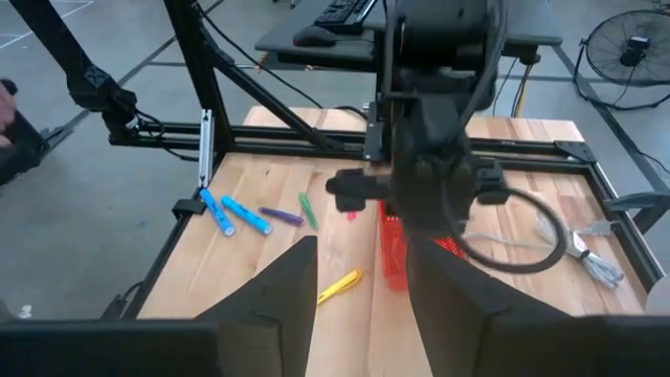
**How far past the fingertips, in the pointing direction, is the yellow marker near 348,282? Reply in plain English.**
The forward distance from the fingertips along the tool axis to the yellow marker near 348,282 is 33.1 centimetres.

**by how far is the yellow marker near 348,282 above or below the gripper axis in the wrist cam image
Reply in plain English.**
In the gripper's frame, the yellow marker near 348,282 sits relative to its pointing line, up or down, at 25.0 centimetres down.

